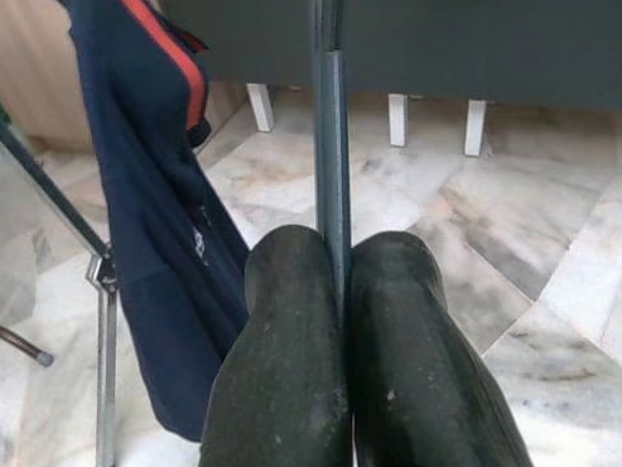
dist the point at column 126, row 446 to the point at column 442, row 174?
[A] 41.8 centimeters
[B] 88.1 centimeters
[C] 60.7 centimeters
[B] 88.1 centimeters

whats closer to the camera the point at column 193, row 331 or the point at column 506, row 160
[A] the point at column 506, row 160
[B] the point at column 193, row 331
[B] the point at column 193, row 331

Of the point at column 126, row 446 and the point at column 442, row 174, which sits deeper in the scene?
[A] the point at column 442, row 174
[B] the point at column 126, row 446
[A] the point at column 442, row 174

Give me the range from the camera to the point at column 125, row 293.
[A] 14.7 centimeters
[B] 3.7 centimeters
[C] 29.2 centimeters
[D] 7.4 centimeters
[C] 29.2 centimeters

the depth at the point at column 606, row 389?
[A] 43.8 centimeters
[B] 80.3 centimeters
[B] 80.3 centimeters

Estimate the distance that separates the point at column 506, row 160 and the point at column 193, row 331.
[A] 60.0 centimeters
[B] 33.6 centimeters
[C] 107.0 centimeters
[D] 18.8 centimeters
[C] 107.0 centimeters

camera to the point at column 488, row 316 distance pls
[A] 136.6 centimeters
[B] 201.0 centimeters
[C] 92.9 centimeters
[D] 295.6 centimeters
[C] 92.9 centimeters

